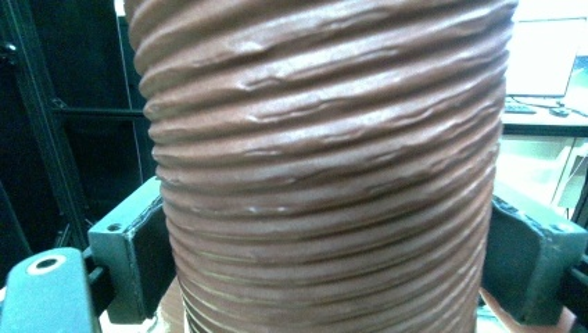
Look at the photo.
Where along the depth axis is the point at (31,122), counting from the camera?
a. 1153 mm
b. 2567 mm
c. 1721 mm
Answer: a.
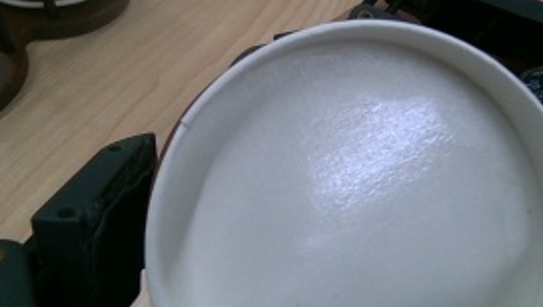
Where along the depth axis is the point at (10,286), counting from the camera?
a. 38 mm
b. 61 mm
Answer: b.
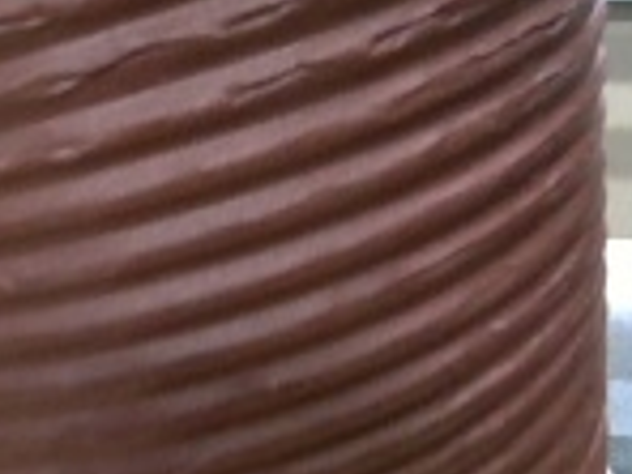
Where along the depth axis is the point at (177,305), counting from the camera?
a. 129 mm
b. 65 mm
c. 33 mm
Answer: b.
